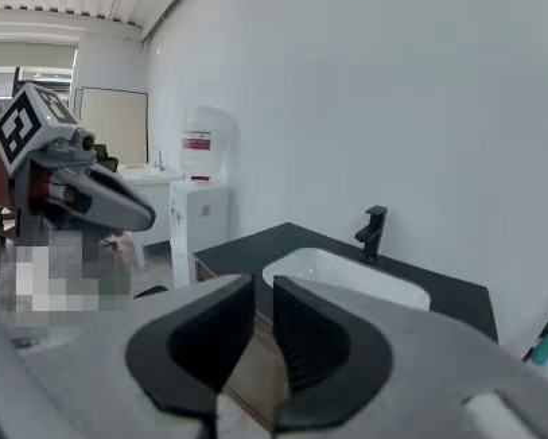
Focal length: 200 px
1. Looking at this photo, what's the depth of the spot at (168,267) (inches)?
The spot at (168,267) sits about 64.0 in away.
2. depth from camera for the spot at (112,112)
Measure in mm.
1874 mm from the camera.
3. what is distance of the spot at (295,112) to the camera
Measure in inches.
Roughly 30.1 in from the viewpoint.
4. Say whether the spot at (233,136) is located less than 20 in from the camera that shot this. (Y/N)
N
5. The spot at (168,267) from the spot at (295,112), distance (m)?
They're about 1.560 m apart.
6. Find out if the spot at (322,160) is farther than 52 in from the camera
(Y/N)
N
